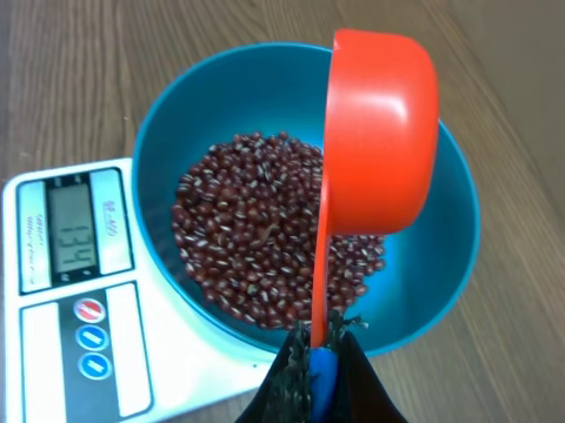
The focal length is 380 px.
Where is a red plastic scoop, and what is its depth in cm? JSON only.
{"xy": [380, 112], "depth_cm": 9.7}
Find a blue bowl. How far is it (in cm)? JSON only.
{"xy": [253, 88], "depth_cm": 22.0}
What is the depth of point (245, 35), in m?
0.345
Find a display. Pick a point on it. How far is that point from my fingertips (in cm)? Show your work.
Where the fingertips would meet: at (331, 350), depth ~ 9.5 cm
Display: at (74, 256), depth ~ 21.0 cm
Ahead = object depth - fingertip depth = 21.0 - 9.5 = 11.5 cm
Right of the fingertips ~ -14.2 cm
Down from the fingertips ~ -0.9 cm
Straight-line distance = sqrt(ahead**2 + right**2 + down**2) = sqrt(11.5**2 + (-14.2)**2 + (-0.9)**2) = 18.3 cm
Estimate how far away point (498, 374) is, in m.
0.281
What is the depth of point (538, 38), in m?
0.377
